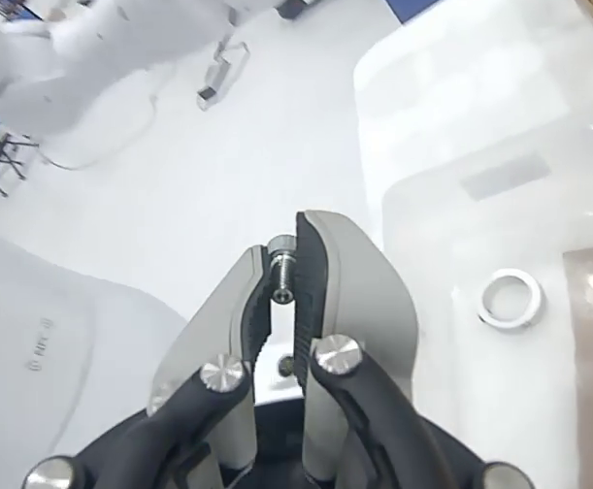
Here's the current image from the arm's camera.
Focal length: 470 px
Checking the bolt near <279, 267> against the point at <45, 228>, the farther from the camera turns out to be the point at <45, 228>.
